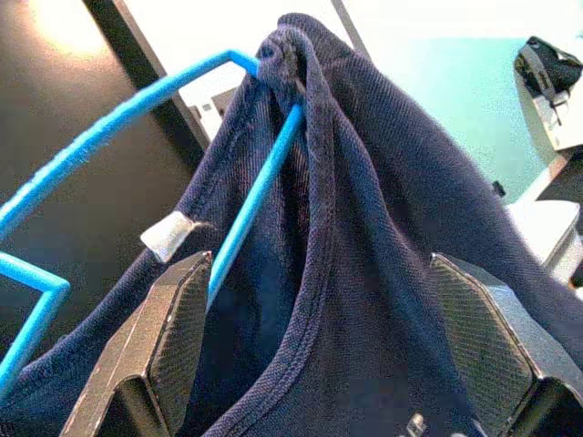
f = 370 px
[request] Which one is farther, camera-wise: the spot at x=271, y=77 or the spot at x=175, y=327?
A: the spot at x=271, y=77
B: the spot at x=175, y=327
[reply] A: the spot at x=271, y=77
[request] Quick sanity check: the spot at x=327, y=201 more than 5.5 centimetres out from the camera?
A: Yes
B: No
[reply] A: Yes
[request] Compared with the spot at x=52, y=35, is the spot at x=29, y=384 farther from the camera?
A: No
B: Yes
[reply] A: No
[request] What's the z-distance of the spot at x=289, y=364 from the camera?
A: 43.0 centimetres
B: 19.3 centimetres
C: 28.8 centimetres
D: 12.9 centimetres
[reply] D: 12.9 centimetres
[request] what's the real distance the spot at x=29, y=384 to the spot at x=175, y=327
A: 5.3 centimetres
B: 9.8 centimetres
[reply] B: 9.8 centimetres
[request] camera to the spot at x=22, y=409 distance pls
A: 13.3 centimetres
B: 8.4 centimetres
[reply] A: 13.3 centimetres
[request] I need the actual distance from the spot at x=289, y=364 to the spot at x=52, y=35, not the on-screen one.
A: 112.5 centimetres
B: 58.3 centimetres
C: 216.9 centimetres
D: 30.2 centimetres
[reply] A: 112.5 centimetres
